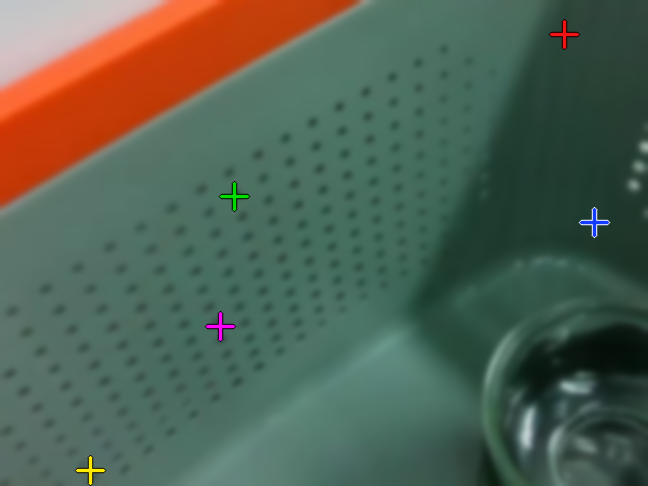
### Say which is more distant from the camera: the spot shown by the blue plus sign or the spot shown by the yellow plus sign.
Of the spot shown by the blue plus sign and the spot shown by the yellow plus sign, the camera is farther from the spot shown by the blue plus sign.

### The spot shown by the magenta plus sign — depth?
The spot shown by the magenta plus sign has a depth from the camera of 27.7 cm.

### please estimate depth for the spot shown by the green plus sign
In this image, the depth of the spot shown by the green plus sign is roughly 24.4 cm.

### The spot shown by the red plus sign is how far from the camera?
From the viewpoint of this photo, the spot shown by the red plus sign is 27.9 cm away.

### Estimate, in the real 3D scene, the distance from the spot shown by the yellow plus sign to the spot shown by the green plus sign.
The actual distance between the spot shown by the yellow plus sign and the spot shown by the green plus sign is close to 11.1 cm.

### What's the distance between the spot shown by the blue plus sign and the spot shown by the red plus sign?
The distance separating the spot shown by the blue plus sign and the spot shown by the red plus sign is roughly 9.3 cm.

